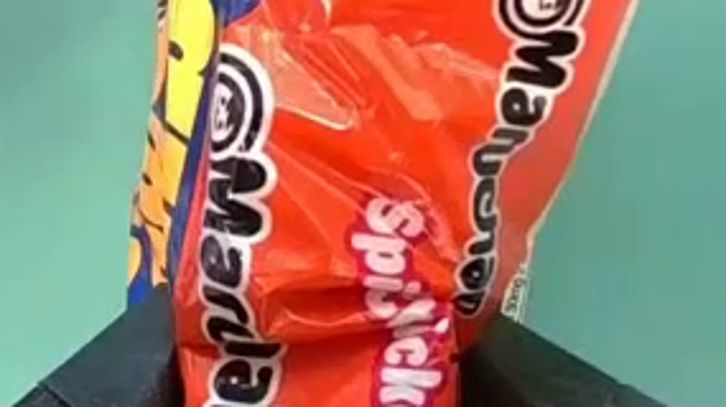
the surface at (x=342, y=337) camera depth - 77 millimetres.
closer: the surface at (x=113, y=1) or the surface at (x=480, y=260) - The surface at (x=480, y=260).
3D distance between the surface at (x=230, y=380) and the surface at (x=225, y=331) - 5 millimetres.
distance between the surface at (x=411, y=26) and the surface at (x=113, y=1) - 159 millimetres.
nearer the camera, the surface at (x=75, y=125) or the surface at (x=411, y=26) - The surface at (x=411, y=26).
the surface at (x=225, y=331) observed depth - 76 millimetres.
the surface at (x=230, y=380) range from camera - 77 millimetres.
